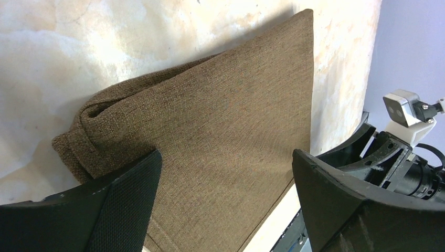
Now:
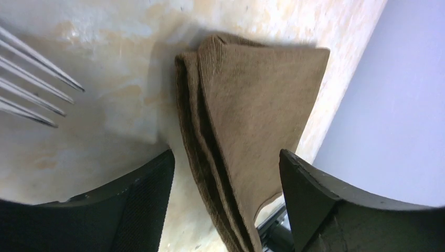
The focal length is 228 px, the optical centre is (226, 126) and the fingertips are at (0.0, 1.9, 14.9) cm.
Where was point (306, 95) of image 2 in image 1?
[297, 74]
